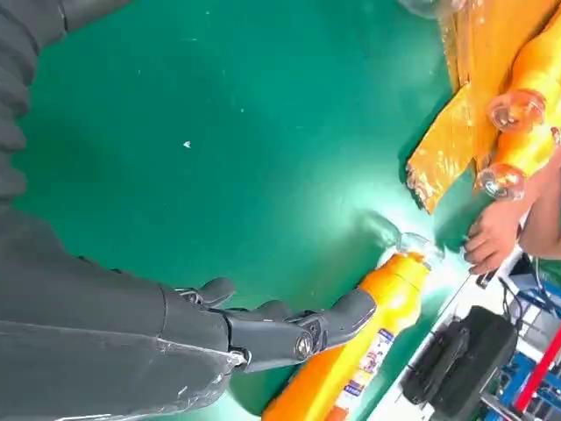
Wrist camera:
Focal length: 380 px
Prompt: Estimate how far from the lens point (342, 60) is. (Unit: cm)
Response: 30.6

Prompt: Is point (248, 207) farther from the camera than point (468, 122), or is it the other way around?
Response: point (468, 122)

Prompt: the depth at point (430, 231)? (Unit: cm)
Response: 56.0

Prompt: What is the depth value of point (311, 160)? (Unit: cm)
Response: 33.2

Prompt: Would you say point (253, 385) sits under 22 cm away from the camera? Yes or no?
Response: no

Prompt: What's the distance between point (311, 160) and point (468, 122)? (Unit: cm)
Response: 26.4

